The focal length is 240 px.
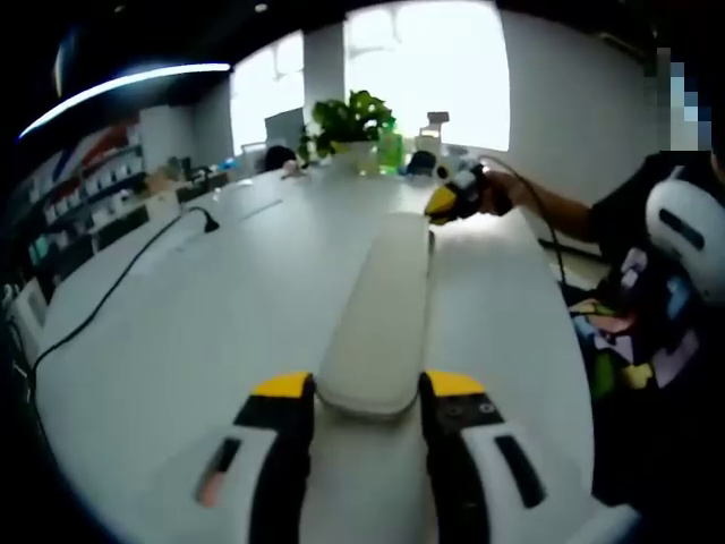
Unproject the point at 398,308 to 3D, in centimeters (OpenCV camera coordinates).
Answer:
(1.9, 2.7, 15.4)

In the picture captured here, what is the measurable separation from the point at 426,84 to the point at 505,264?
7.921 ft

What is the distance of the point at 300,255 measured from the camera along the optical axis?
29.9 centimetres

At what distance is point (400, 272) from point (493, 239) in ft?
0.745

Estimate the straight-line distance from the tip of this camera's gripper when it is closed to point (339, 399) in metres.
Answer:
0.029

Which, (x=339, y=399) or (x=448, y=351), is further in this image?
(x=448, y=351)

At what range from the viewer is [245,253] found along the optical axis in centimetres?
31.1

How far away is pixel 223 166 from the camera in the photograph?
2545 millimetres

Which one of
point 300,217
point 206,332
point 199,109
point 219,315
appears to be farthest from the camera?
point 199,109

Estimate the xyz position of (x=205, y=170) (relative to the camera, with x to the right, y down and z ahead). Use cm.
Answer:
(-199.4, -119.4, 220.8)

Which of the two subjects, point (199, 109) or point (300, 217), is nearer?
point (300, 217)

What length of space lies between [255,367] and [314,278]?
0.402 feet

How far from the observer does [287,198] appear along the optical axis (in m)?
0.573

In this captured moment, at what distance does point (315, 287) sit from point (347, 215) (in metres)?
0.219

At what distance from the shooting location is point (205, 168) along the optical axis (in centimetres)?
221.5

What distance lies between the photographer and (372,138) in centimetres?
87.0

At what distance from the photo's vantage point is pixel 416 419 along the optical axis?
11.8 cm

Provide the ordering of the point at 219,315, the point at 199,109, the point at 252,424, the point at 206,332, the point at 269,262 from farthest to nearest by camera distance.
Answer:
1. the point at 199,109
2. the point at 269,262
3. the point at 219,315
4. the point at 206,332
5. the point at 252,424

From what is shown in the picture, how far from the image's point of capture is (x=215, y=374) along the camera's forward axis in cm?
14.0

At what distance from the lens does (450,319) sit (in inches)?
7.57

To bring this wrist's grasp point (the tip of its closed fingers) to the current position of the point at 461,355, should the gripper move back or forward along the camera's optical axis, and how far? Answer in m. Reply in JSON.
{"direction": "forward", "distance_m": 0.034}

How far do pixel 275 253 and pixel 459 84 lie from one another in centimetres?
243.6

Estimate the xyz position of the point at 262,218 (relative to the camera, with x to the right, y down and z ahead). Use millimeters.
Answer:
(-219, -103, 446)

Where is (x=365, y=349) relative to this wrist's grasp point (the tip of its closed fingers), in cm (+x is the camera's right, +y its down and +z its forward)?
(0.1, -0.5, 0.2)

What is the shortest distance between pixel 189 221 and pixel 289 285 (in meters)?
0.489

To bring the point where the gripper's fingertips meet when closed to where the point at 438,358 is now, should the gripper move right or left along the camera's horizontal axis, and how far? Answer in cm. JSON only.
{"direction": "right", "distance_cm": 5.3}

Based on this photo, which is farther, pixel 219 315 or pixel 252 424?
pixel 219 315
